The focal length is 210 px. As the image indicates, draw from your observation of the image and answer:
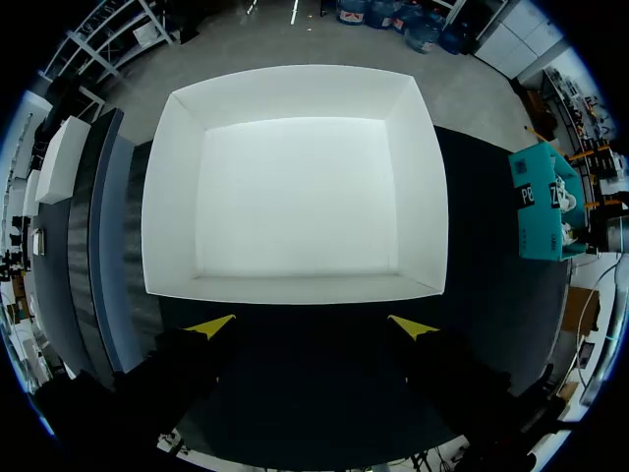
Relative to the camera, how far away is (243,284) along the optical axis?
28.9cm

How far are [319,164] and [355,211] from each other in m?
0.10

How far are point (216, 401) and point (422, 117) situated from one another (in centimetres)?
68.2

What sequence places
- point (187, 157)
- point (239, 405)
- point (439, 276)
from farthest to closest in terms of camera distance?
point (239, 405) → point (187, 157) → point (439, 276)

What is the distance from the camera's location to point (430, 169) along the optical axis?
0.743 feet

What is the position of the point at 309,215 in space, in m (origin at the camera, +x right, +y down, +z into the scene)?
(-0.006, -0.042, 0.347)

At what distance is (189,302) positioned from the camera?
1.139ft

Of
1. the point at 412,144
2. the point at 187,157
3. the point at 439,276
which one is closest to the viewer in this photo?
the point at 439,276

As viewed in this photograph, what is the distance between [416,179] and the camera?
0.27m

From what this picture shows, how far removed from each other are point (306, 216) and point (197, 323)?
30.0 centimetres

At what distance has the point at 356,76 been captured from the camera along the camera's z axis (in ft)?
0.75

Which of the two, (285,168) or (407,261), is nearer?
(407,261)

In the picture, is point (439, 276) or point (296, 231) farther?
point (296, 231)

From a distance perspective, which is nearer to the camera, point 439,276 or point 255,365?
point 439,276

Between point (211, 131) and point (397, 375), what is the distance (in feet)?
2.10

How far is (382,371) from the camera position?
34.6 centimetres

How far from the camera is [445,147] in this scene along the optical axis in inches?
13.81

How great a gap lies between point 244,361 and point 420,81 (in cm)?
64.6

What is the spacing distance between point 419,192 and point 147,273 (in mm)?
388

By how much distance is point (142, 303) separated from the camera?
0.35 m

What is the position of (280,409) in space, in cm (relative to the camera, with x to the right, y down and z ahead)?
(-7.1, 37.5, 34.6)

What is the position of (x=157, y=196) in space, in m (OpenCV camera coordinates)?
(-0.221, -0.064, 0.231)

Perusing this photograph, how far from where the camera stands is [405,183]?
0.31 meters
